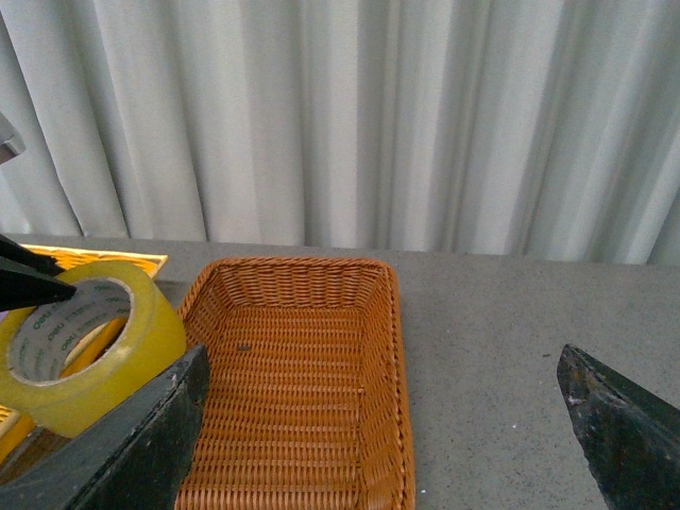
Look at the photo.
Compared with point (x=72, y=62), point (x=122, y=208) is farther from the lens by 0.139 m.
The z-distance from the camera to point (x=275, y=490) is 0.341 m.
By my estimate, point (x=345, y=370) is 0.458 m from the camera.
Measured from the camera, the closer of point (x=602, y=419) and point (x=61, y=80) is point (x=602, y=419).
The estimated depth of point (x=308, y=444) from the camera is 0.378 m.
